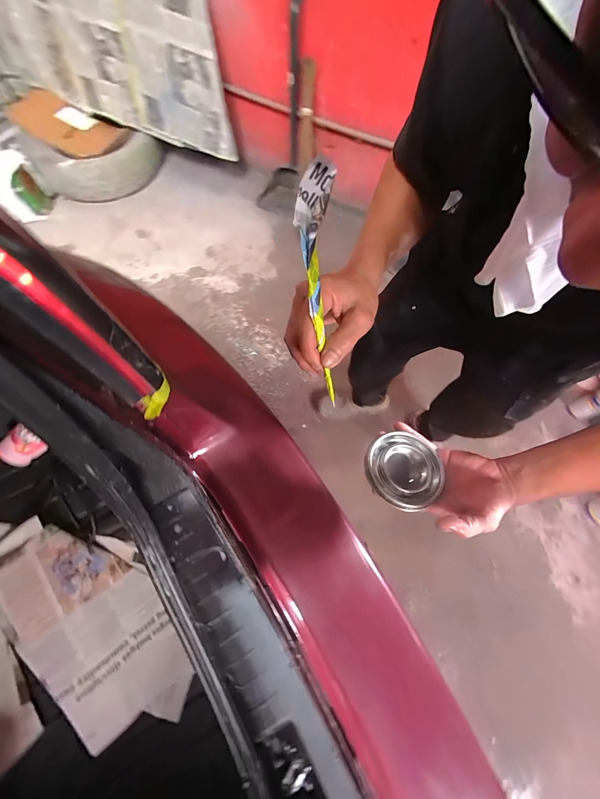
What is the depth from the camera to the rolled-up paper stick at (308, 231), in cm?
26.9
